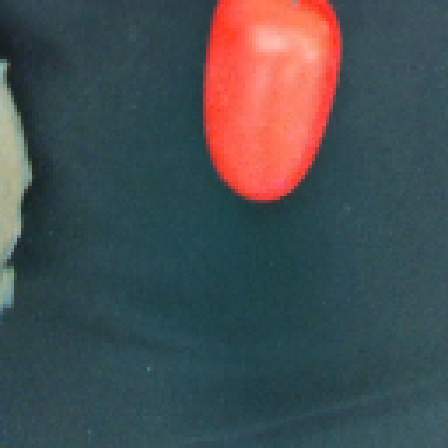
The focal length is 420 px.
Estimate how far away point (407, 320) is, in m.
0.225
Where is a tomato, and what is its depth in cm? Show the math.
Location: (271, 96)
Opposite edges: (204, 101), (330, 101)
Apparent size = 330 - 204 = 126 px
Actual size ≈ 4.5 cm
Distance = focal length · actual size / apparent size = 420 · 4.5 / 126 = 15.0 cm
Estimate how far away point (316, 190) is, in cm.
20.0
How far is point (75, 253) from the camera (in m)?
0.211
